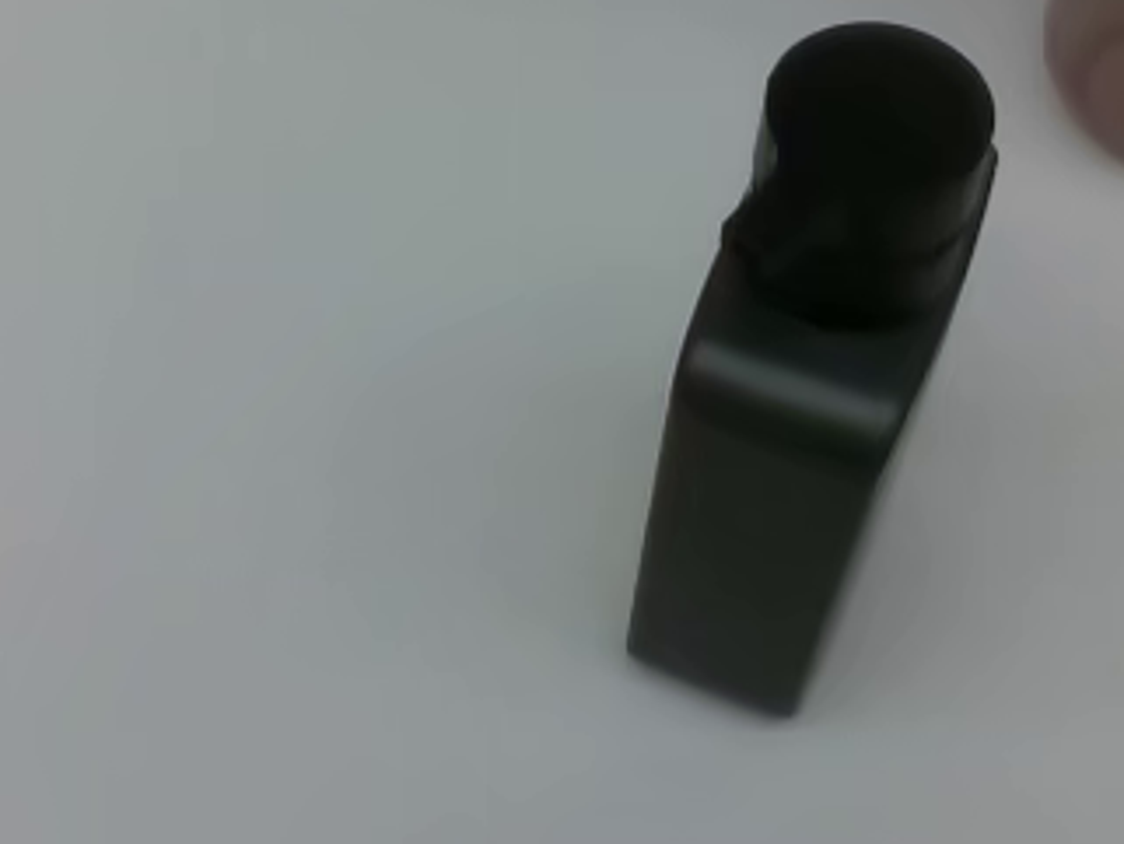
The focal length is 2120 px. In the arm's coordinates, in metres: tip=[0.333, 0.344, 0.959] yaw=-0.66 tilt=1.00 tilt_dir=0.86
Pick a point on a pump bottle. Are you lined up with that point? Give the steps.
Pump bottle: pixel (810, 404)
Going straight down, the gripper lands: below the image
Gap right in the image ≈ 0.066 m
Gap up in the image ≈ 0.103 m
Image right, in the arm's axes = (cos(yaw), sin(yaw)) = (cos(-0.66), sin(-0.66)) = (0.790, -0.613)
Image up, in the arm's axes = (-sin(yaw), cos(yaw)) = (0.613, 0.790)
Move = gap right × image right + gap up × image up = 0.066 × (0.790, -0.613) + 0.103 × (0.613, 0.790) = (0.115, 0.041) m
New position = tip + move = (0.333, 0.344) + (0.115, 0.041) = (0.448, 0.385) m
Length of the move = √(0.115² + 0.041²) = 0.122 m
Lined up (within 0.02 m)? 0.122 ≥ 0.02, so no
